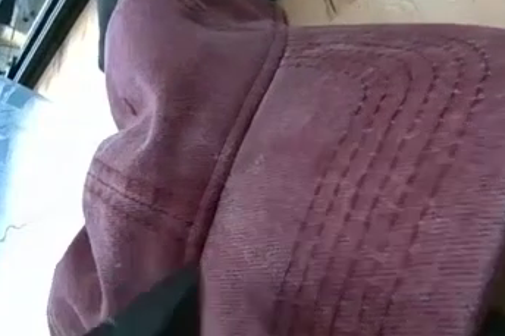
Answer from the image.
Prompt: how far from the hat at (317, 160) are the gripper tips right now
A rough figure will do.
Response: I estimate 3 centimeters.

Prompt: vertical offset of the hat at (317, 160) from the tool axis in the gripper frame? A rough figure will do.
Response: It's 3 centimeters up in the gripper's frame.

